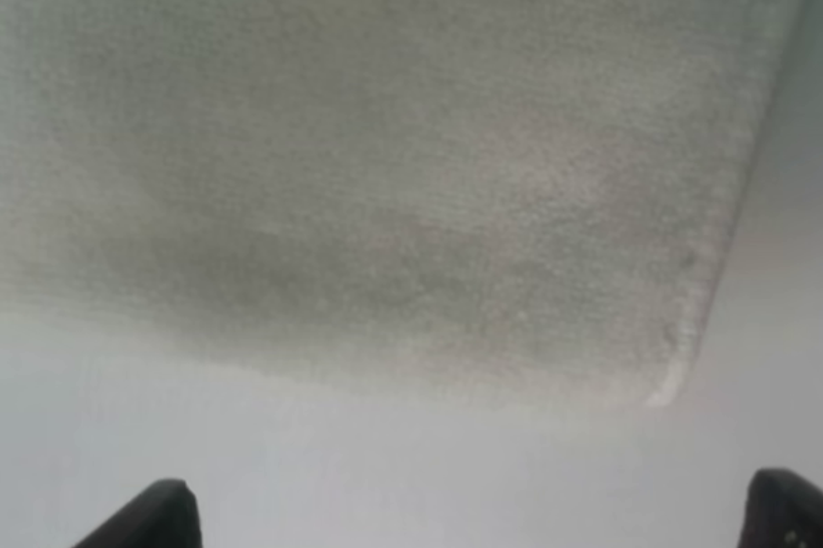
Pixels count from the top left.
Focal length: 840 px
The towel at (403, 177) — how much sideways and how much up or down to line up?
0.9 centimeters left / 4.0 centimeters up

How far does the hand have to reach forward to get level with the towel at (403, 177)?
3.9 centimeters

